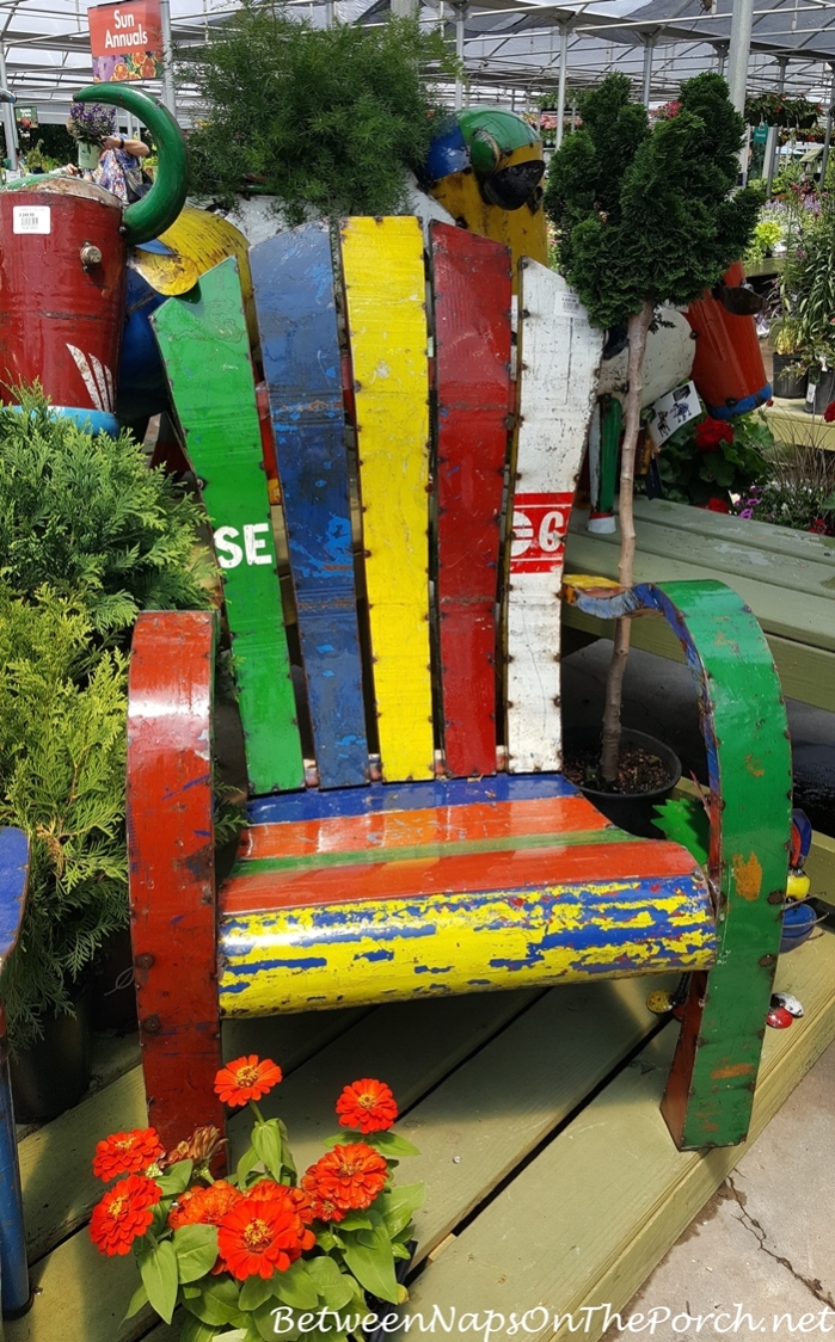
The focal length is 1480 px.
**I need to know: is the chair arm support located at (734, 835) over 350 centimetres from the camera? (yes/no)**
No.

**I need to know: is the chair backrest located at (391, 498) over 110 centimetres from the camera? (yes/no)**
Yes.

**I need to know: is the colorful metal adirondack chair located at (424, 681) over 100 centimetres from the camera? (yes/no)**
Yes.

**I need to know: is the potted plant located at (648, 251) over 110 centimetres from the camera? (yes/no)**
Yes.

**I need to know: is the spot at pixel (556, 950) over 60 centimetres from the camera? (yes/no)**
Yes.

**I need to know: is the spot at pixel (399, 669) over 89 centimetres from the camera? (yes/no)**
Yes.

